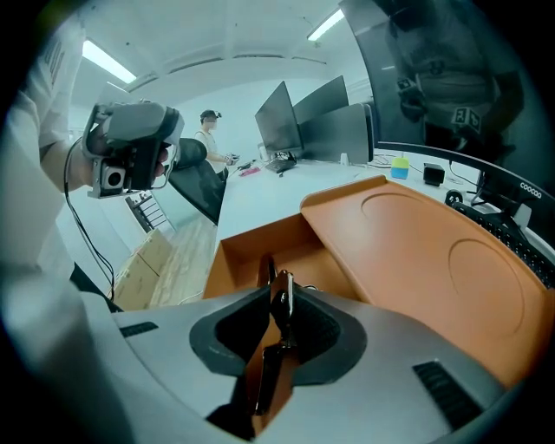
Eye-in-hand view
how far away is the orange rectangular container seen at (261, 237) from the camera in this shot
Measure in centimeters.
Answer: Around 17.0 cm.
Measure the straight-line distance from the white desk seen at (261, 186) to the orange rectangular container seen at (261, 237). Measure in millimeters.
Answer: Somewhere around 456 mm.
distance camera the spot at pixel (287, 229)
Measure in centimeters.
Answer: That's 16.8 cm.
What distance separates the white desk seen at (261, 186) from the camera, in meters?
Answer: Roughly 0.583 m from the viewpoint.
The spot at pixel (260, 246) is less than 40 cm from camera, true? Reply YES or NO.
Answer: YES
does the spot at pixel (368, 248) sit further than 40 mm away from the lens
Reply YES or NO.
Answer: YES
